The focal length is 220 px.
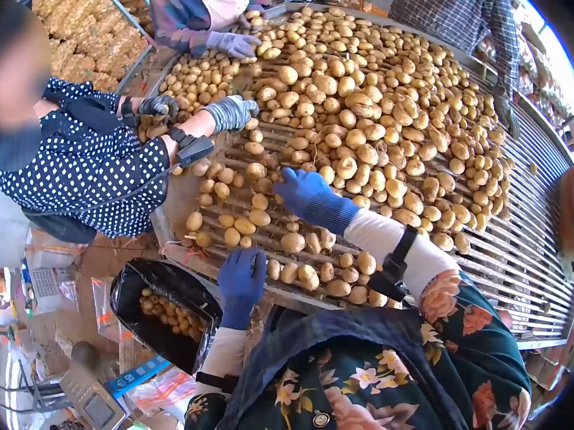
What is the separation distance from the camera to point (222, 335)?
34.0cm

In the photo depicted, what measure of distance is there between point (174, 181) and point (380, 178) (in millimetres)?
510

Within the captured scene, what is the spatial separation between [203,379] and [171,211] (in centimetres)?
42.0

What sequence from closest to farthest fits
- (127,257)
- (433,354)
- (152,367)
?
(433,354), (152,367), (127,257)

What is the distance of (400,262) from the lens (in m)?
0.282

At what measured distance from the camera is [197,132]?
1.209 ft

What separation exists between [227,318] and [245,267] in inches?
4.43

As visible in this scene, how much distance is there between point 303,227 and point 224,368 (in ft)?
1.062

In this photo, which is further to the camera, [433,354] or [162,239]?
[162,239]

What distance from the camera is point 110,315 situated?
0.761 metres

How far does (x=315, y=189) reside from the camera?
0.379m

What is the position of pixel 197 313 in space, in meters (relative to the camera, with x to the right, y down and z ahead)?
(-0.267, 0.297, 0.577)

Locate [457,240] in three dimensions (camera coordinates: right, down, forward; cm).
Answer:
(40.4, 5.7, 40.0)

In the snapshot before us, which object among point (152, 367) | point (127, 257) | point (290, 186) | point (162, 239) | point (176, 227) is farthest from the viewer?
point (127, 257)

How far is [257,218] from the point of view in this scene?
1.545 feet

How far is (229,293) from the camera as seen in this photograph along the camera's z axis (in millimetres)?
393

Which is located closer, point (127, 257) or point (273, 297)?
point (273, 297)

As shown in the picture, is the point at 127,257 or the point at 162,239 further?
the point at 127,257

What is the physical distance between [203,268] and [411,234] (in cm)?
39.7

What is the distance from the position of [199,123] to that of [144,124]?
14.81 inches

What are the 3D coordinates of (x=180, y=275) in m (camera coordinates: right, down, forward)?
(-0.349, 0.199, 0.645)

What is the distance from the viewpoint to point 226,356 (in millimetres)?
311

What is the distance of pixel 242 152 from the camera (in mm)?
543
